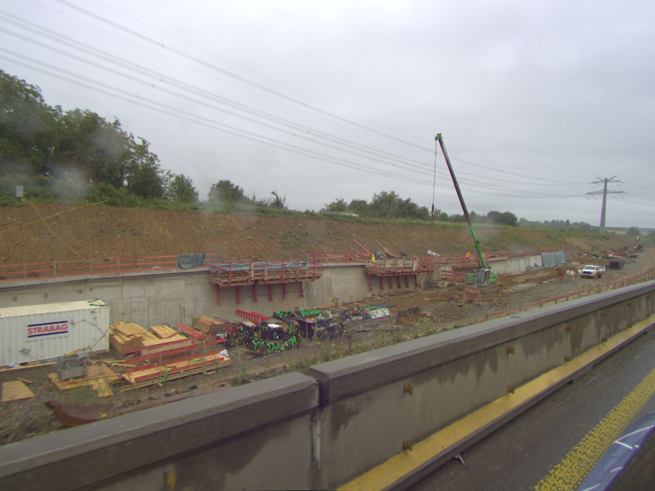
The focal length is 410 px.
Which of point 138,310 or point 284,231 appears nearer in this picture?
point 138,310

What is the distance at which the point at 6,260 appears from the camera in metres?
28.8

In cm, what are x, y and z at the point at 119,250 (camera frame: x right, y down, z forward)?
(-1800, 40, 3413)

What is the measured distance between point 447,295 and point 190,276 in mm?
27272

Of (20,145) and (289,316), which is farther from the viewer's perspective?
(20,145)

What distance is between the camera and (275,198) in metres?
63.8

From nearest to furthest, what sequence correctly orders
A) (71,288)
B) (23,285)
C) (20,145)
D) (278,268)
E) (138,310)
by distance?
1. (23,285)
2. (71,288)
3. (138,310)
4. (278,268)
5. (20,145)

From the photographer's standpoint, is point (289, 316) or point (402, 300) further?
point (402, 300)

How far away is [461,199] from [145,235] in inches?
1330

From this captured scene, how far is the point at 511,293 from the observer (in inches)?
1912

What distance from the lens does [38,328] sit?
20299mm

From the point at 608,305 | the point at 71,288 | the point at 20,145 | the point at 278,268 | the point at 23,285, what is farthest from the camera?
the point at 20,145

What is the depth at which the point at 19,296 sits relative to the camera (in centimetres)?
2574

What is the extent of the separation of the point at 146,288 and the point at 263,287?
10.9 meters

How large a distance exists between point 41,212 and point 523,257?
7972cm

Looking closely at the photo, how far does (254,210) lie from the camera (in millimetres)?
51638

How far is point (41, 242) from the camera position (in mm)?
31441

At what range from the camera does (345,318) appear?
2719 centimetres

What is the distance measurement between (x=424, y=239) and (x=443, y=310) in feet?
115

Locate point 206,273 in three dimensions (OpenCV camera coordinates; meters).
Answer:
(-10.54, 2.30, 34.70)

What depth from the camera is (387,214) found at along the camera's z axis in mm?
77478

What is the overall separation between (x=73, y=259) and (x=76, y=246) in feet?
6.56

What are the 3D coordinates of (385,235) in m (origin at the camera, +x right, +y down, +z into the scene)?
(8.71, -1.39, 62.36)
